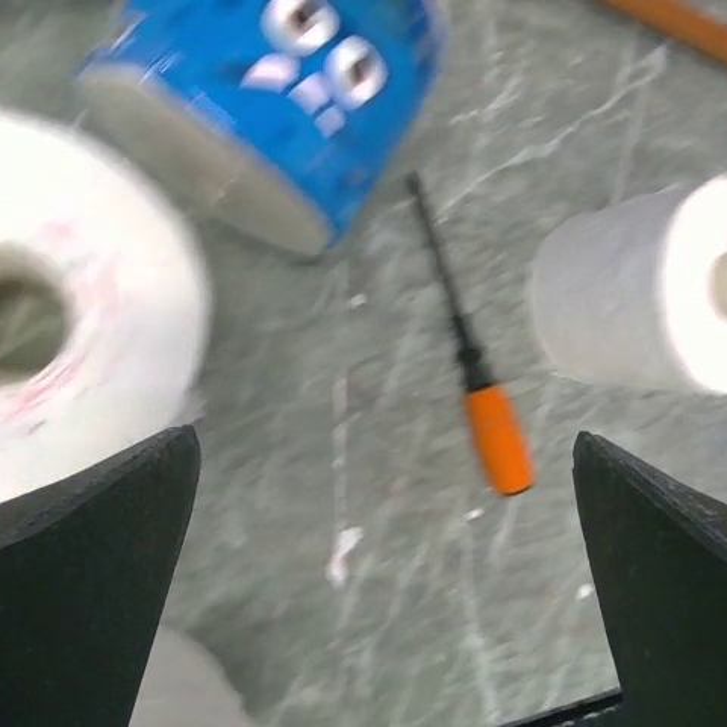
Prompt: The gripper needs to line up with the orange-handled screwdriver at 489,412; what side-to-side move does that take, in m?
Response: It's 0.05 metres right.

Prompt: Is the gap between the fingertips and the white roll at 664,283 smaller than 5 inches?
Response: No.

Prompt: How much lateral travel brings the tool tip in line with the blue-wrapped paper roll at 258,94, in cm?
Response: Roughly 4 centimetres left for the blue-wrapped paper roll at 258,94.

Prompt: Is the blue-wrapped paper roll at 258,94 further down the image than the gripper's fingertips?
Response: No.

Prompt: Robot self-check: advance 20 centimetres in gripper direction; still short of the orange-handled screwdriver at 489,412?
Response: No.

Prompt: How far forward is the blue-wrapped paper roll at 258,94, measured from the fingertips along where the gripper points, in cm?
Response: 12 centimetres more.

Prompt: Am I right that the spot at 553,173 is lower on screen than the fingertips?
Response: No.

